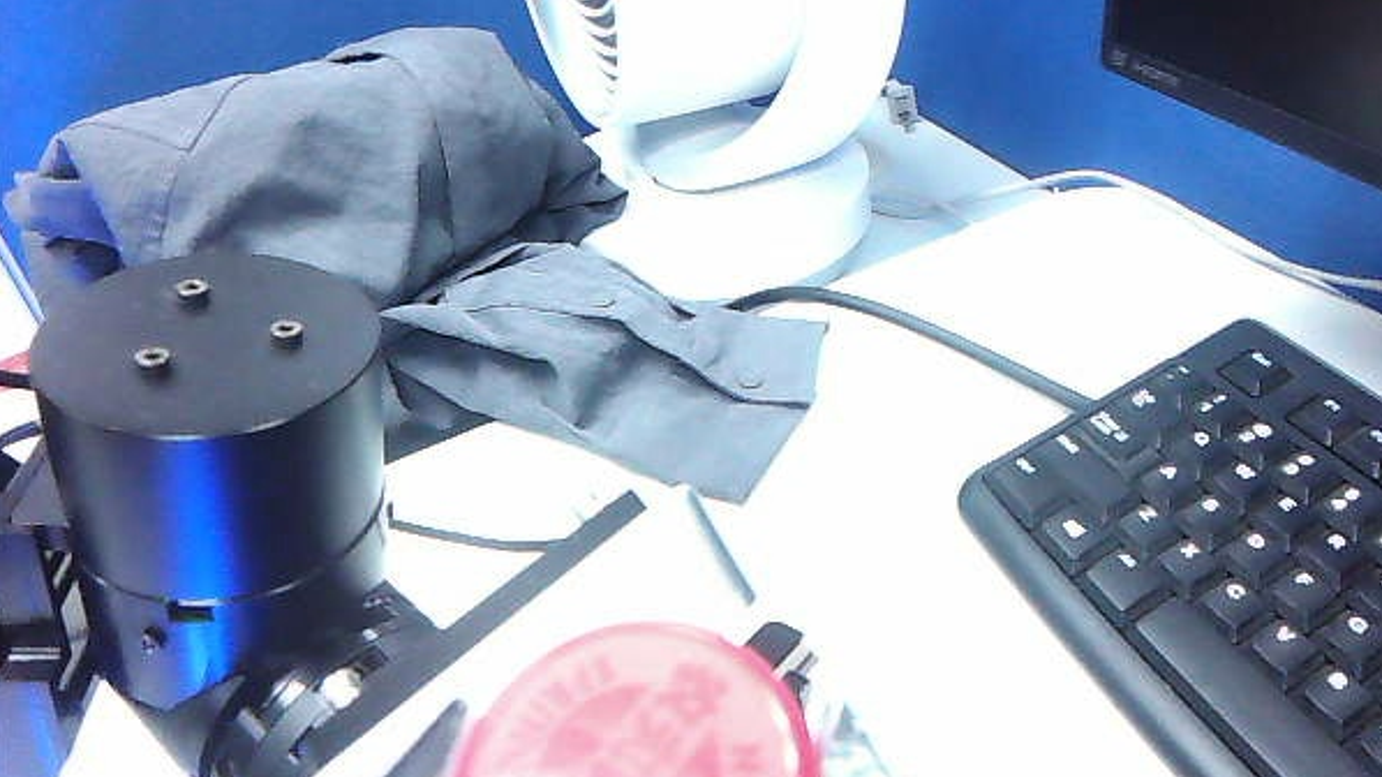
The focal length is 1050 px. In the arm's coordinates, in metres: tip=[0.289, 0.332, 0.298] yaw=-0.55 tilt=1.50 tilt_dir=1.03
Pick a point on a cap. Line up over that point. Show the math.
Cap: pixel (632, 748)
Spot straight below the gripper: (647, 718)
Offset right in the picture ≈ 0.001 m
Offset up in the picture ≈ -0.009 m
Picture right, in the arm's axes = (cos(yaw), sin(yaw)) = (cos(-0.55), sin(-0.55)) = (0.853, -0.523)
Picture up, in the arm's axes = (-sin(yaw), cos(yaw)) = (0.523, 0.853)
Move = offset right · picture right + offset up · picture up = 0.001 · (0.853, -0.523) + (-0.009) · (0.523, 0.853) = (-0.004, -0.008) m
Target = tip + move = (0.289, 0.332) + (-0.004, -0.008) = (0.285, 0.324) m
Distance to move = √((-0.004)² + (-0.008)²) = 0.009 m
Lined up before the move (within 0.02 m)? 0.009 < 0.02, so yes
